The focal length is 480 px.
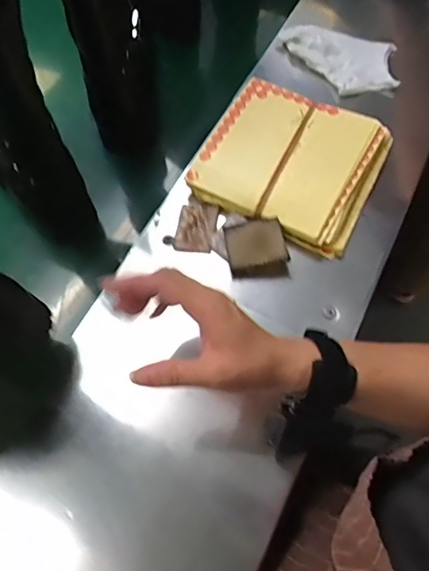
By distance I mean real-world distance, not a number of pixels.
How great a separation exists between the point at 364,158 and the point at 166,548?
1.740 feet

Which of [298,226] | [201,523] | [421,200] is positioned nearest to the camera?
[298,226]

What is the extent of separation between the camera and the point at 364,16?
3.251 ft

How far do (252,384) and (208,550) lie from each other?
376 millimetres

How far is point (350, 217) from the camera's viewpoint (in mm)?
515

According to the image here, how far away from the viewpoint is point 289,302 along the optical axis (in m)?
0.481

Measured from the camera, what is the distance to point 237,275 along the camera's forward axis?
495 millimetres

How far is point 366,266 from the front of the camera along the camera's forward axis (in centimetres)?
50.0

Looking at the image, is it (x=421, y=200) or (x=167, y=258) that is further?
(x=421, y=200)

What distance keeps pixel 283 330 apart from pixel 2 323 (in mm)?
249

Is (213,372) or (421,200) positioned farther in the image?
(421,200)

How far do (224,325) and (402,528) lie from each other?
0.537 ft

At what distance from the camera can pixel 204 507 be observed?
0.631 m

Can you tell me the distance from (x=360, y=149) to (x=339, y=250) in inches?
4.72

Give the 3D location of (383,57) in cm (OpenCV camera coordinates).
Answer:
(21.3, -28.6, 59.7)

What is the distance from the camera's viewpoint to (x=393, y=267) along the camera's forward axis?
1.094 metres

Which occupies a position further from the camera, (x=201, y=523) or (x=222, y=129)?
(x=201, y=523)

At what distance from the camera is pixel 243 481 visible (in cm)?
64.2

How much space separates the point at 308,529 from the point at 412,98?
0.960 metres

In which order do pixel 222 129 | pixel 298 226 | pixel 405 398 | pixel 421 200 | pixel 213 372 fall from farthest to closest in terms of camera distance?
pixel 421 200 > pixel 222 129 > pixel 298 226 > pixel 405 398 > pixel 213 372

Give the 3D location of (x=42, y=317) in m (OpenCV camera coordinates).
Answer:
(-0.149, 0.027, 0.419)

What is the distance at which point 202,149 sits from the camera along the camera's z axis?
1.732 feet

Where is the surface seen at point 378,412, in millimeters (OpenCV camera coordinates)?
(136, 105, 396)
